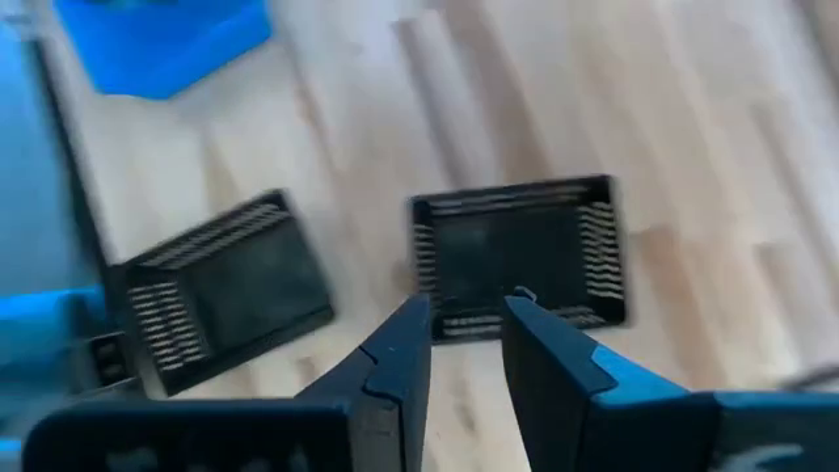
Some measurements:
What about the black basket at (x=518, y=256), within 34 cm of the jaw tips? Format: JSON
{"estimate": true}

